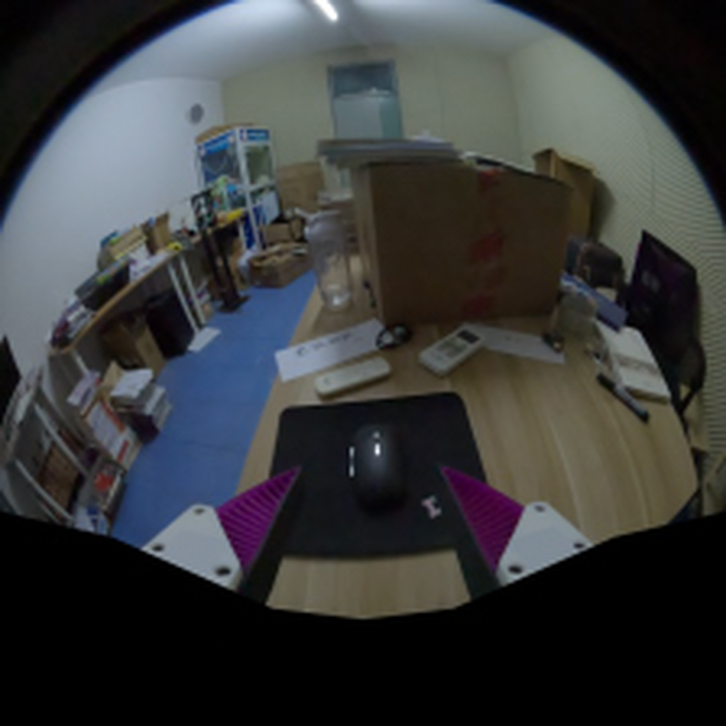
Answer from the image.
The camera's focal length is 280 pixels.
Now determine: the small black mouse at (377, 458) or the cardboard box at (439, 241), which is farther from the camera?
The cardboard box is farther.

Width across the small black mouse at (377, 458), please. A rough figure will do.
Roughly 6 centimetres.

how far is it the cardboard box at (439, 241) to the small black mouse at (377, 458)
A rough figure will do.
Roughly 35 centimetres.

